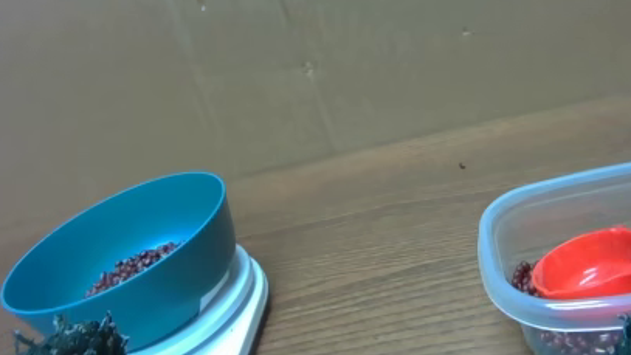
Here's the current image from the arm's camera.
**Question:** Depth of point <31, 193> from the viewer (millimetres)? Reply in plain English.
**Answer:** Point <31, 193> has a depth from the camera of 793 millimeters.

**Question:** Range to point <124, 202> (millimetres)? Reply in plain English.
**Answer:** The camera sees point <124, 202> at a depth of 468 millimeters.

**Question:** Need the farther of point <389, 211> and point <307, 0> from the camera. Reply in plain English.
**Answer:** Given point <389, 211> and point <307, 0>, the farther one from the lens is point <307, 0>.

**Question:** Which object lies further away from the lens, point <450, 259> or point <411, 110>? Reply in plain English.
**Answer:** Checking point <450, 259> against point <411, 110>, the farther from the camera turns out to be point <411, 110>.

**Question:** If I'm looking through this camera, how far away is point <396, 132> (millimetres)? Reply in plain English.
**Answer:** The camera is separated from point <396, 132> by 624 millimeters.

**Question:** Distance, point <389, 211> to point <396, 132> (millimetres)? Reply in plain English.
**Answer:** The 3D distance between point <389, 211> and point <396, 132> comes to 164 millimeters.

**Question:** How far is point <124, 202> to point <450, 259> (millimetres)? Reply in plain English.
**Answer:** The vector from point <124, 202> to point <450, 259> has a length of 289 millimeters.

